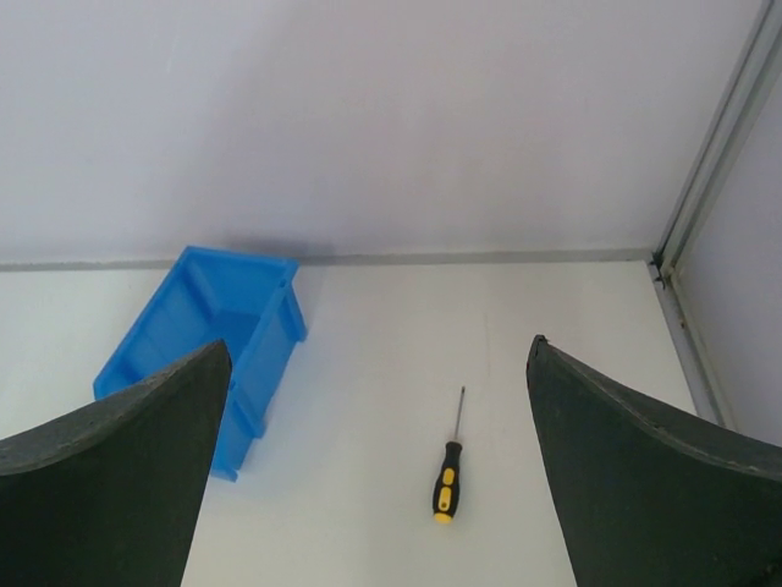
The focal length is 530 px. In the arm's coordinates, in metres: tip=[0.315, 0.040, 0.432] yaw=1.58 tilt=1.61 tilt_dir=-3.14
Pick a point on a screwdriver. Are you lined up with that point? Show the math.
Screwdriver: pixel (447, 483)
Going straight down, the gripper lands: below the image
Error right in the image ≈ 0.025 m
Error up in the image ≈ 0.117 m
Image right, in the arm's axes = (cos(yaw), sin(yaw)) = (cos(1.58), sin(1.58)) = (-0.009, 1.000)
Image up, in the arm's axes = (-sin(yaw), cos(yaw)) = (-1.000, -0.009)
Move = error right · image right + error up · image up = 0.025 · (-0.009, 1.000) + 0.117 · (-1.000, -0.009) = (-0.117, 0.024) m
Target = tip + move = (0.315, 0.040) + (-0.117, 0.024) = (0.198, 0.064) m
Distance to move = √((-0.117)² + 0.024²) = 0.119 m
Lined up (within 0.02 m)? 0.119 ≥ 0.02, so no
